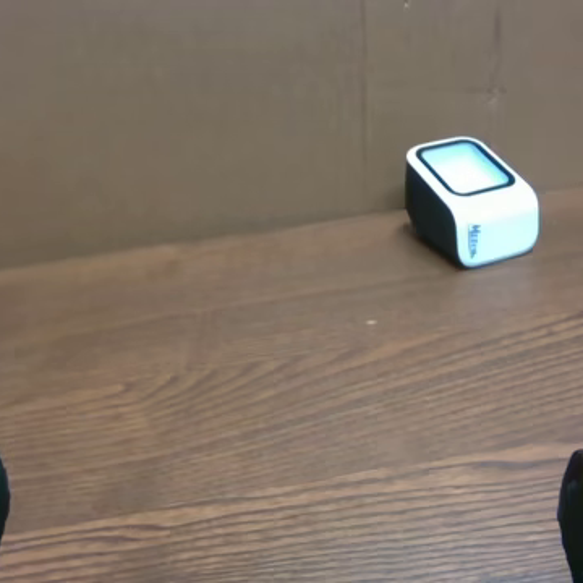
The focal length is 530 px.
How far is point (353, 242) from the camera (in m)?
0.563
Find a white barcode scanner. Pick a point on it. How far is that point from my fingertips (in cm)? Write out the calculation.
Where the fingertips would meet: at (270, 479), depth ≈ 9.5 cm
White barcode scanner: at (473, 209), depth ≈ 46.4 cm
Forward = object depth - fingertip depth = 46.4 - 9.5 = 36.9 cm
Right of the fingertips ≈ 17.6 cm
Down from the fingertips ≈ -10.7 cm
Distance = sqrt(forward^2 + right^2 + down^2) = sqrt(36.9^2 + 17.6^2 + (-10.7)^2) = 42.3 cm
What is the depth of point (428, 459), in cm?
30.3
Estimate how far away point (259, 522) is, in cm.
27.9
